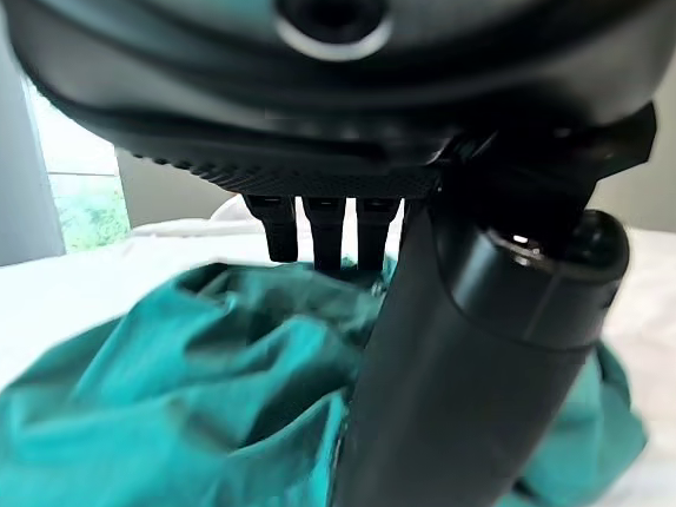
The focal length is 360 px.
depth of the surface at (661,34)
Use mm. Number only.
44
Which is more close to camera, the surface at (456,423) or the surface at (614,416)?
surface at (456,423)
Depth of the surface at (484,256) from the viewer in mm? Number only.
53
Find the depth of the surface at (437,392). Use mm. Number only.
62
Determine the distance from the surface at (356,413) to the surface at (437,392). Use mm. Number only.
24
Give me the depth of the surface at (356,413). Use mm. Number only.
78
For this image, determine the depth of the surface at (98,44). Use mm. Number only.
48
